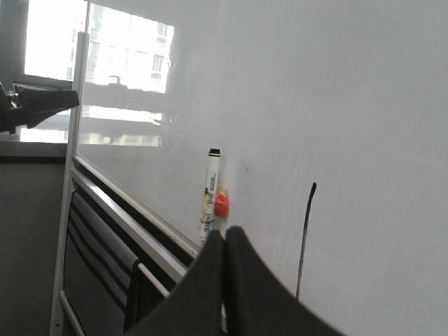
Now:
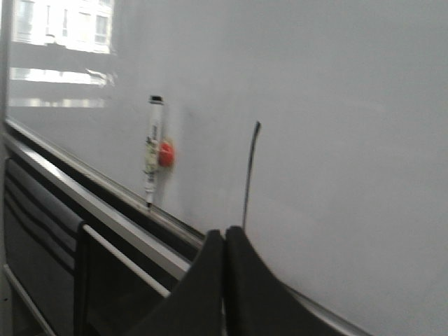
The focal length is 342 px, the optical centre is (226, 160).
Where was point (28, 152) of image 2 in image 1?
[92, 188]
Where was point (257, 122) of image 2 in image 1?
[313, 183]
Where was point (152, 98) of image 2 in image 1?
[210, 150]
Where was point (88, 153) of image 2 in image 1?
[147, 195]
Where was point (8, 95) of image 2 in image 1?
[77, 133]
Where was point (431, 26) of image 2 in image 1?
out of view
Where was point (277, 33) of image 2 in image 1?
[337, 99]
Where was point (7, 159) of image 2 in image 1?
[73, 192]
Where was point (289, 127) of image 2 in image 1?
[349, 191]
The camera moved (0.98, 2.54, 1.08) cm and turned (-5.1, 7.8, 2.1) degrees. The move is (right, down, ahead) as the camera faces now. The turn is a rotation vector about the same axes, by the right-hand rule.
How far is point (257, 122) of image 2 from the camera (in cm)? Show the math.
Match in image 1: (313, 183)
Lens distortion: small
Without the rotation = (313, 183) rotated by (5.1, -7.8, -2.1) degrees = (265, 150)
Disparity in y = 150 − 122 = 28 px
Pixels from centre = 150 − 160 = -10 px
Depth = (focal length × move down − pixels from centre × move ahead) ÷ disparity = (342 × 2.54 − (-10) × 1.08) ÷ 28 = (868.68 − (-10.8)) ÷ 28 = 879.48 ÷ 28 = 31.4 cm
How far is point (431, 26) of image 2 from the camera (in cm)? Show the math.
Match in image 1: out of view, so can't triangulate
Estimated depth ≈ 21.9 cm
